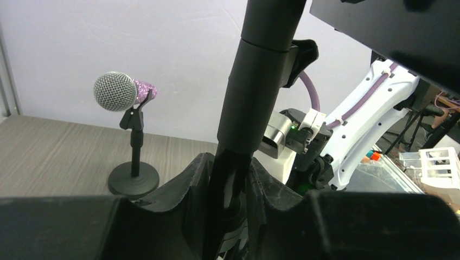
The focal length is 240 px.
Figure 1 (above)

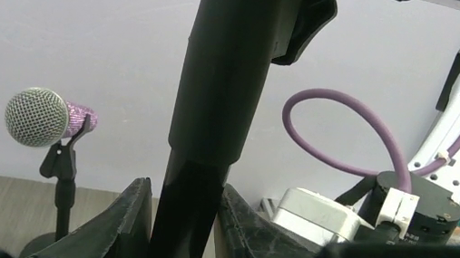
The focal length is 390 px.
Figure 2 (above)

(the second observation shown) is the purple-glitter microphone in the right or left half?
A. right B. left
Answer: B.
